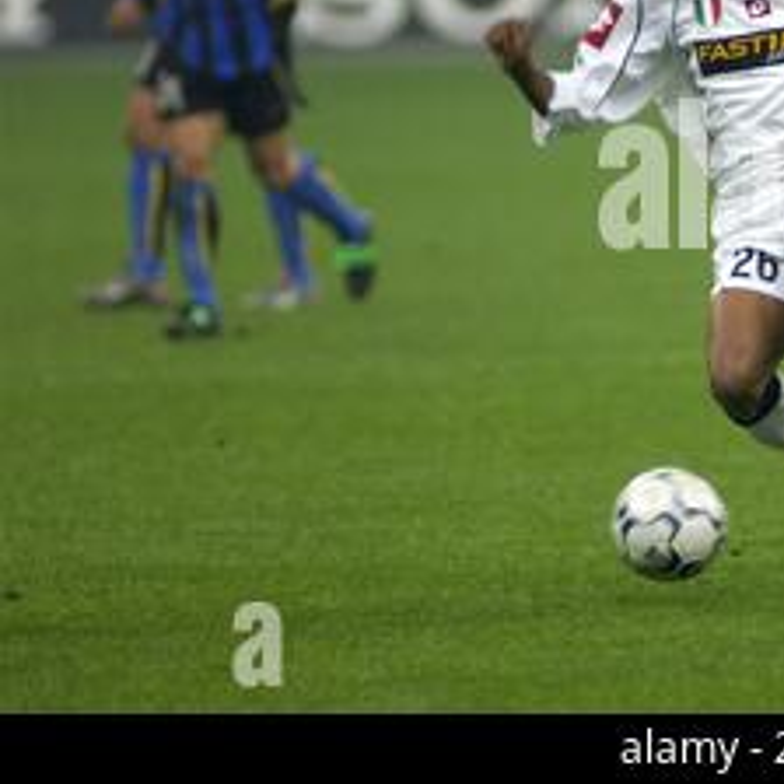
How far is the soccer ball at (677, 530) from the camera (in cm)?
1662.5
